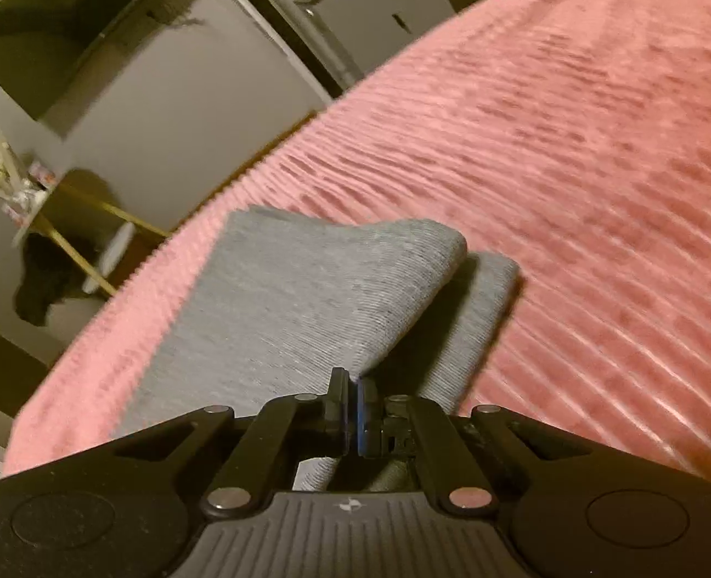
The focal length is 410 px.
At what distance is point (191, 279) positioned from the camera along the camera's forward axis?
368 millimetres

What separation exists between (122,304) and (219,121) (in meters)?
1.392

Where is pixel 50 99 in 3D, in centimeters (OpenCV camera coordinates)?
(-127.2, -78.7, 122.2)

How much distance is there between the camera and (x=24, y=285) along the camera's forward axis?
1457 millimetres

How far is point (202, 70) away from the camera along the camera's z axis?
4.728ft

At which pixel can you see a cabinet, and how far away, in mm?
(378, 16), 1122 mm

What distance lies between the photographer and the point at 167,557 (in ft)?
0.136

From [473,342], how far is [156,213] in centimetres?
191.1

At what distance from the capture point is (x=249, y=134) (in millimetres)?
1686

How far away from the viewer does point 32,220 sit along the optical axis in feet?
4.128

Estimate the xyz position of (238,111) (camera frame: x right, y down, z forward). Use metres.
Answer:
(-0.504, -0.765, 1.603)

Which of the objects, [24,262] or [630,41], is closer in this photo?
[630,41]

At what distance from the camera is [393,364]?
0.639 ft

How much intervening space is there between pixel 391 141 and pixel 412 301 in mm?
179

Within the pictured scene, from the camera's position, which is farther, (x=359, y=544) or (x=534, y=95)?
(x=534, y=95)

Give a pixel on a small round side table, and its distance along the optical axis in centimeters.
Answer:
[43,208], 133.8 centimeters

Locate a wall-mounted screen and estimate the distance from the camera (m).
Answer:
(71,21), 1.058 m

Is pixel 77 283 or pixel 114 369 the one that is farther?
pixel 77 283

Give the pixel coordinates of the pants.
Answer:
(301,290)

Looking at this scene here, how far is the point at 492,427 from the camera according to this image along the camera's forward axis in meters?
0.079

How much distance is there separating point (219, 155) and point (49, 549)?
1866mm

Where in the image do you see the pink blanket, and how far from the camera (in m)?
(619,158), 0.183 m
